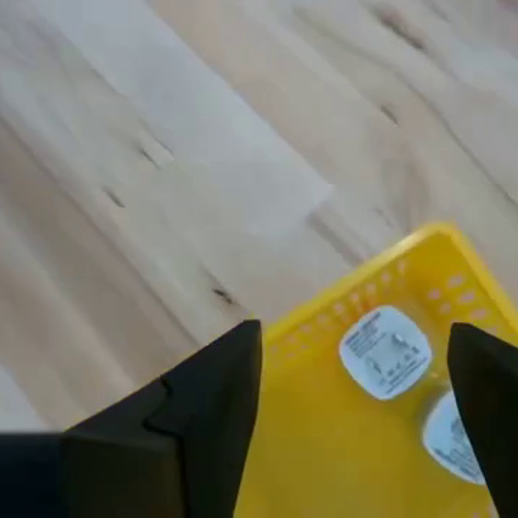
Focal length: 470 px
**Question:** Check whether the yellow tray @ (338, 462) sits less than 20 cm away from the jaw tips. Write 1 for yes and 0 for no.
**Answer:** 1

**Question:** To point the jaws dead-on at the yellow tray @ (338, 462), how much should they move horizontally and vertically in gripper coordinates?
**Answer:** right by 0.1 cm; down by 9.7 cm

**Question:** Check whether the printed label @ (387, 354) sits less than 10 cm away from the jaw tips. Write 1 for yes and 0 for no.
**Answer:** 1

